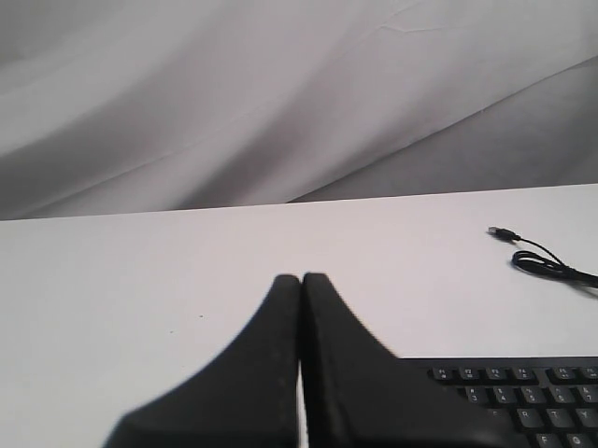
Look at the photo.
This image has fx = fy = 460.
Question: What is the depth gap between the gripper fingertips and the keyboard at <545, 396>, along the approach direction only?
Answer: 15 cm

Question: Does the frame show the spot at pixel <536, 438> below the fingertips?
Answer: yes

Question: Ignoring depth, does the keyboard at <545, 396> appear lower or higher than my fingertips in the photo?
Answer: lower

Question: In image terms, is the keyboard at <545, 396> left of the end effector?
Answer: no

